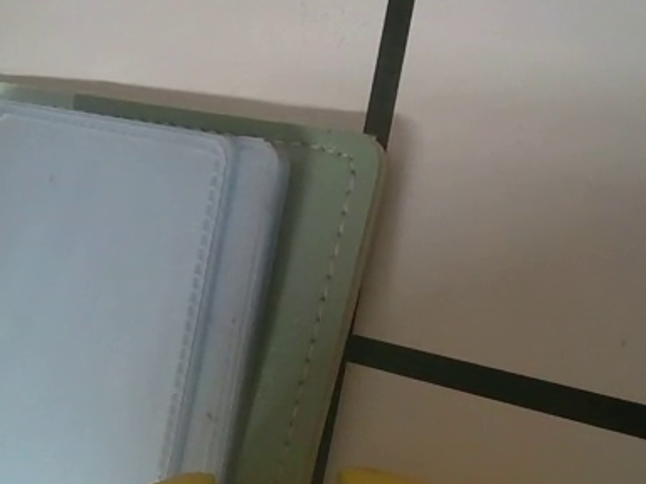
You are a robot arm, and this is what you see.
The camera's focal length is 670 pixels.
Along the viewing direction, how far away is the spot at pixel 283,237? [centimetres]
9.5 centimetres.
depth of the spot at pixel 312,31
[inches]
4.0 inches.
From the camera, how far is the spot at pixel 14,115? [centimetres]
11.4 centimetres.
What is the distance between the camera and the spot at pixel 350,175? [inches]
3.7 inches.
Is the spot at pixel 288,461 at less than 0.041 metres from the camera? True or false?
False.
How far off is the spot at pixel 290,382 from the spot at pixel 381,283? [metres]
0.019 metres.
